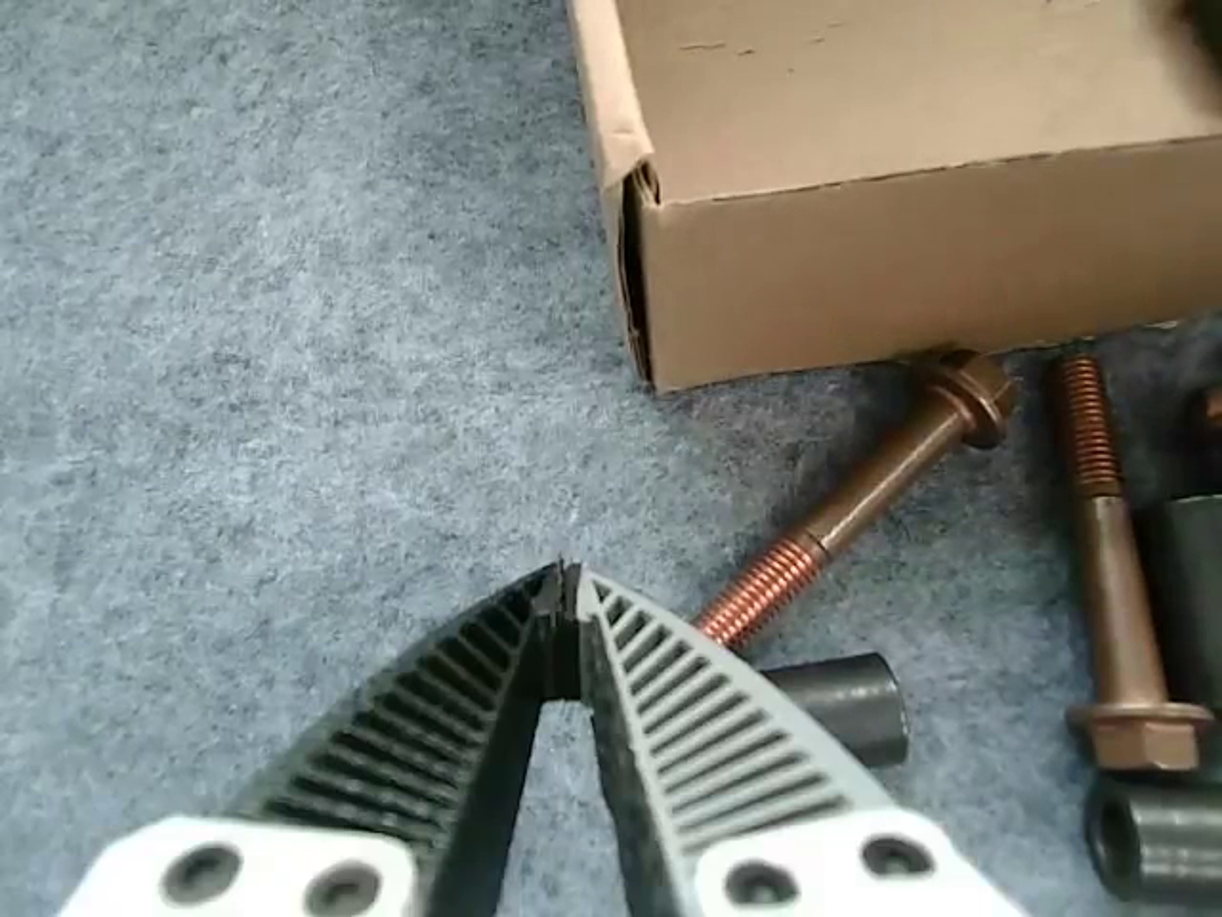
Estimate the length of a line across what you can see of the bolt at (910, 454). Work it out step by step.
Physical size: about 5.7 cm
Edge pixels: (778, 611), (992, 359)
Size in the image = sqrt((992 - 778)^2 + (611 - 359)^2) = 331 px
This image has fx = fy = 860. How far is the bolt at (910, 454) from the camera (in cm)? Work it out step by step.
Depth = focal length * physical size / size in the image = 860 * 5.7 / 331 = 14.8 cm
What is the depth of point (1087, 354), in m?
0.157
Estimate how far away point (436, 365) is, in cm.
17.1
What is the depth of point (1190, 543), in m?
0.135
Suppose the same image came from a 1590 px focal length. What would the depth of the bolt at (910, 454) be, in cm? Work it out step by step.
Depth = focal length * physical size / size in the image = 1590 * 5.7 / 331 = 27.4 cm
